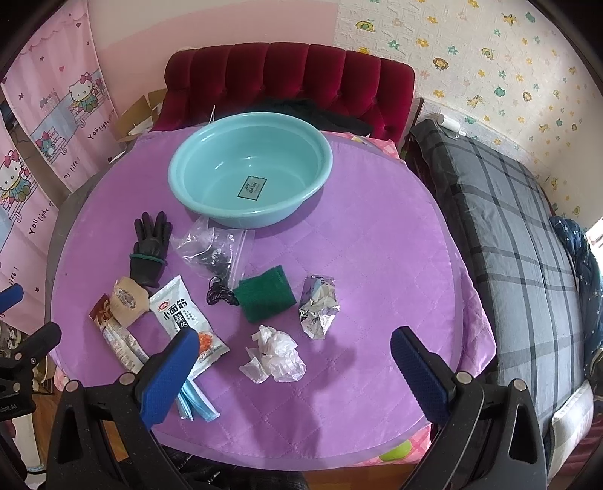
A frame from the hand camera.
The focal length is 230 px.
Quick one: depth of the teal plastic basin located at x=251, y=175? Report lengths in m. Around 0.437 m.
Estimate how far from the lens the white tissue wad located at x=277, y=354 is. Report lengths in m. The camera is 0.257 m from the white tissue wad located at x=277, y=354.
Depth estimate for the crumpled foil located at x=319, y=307, please. Report lengths in m. 0.278 m, roughly.
Which object, the round worktop located at x=377, y=264 or the spot at x=257, y=422, has more distance to the camera? The round worktop located at x=377, y=264.
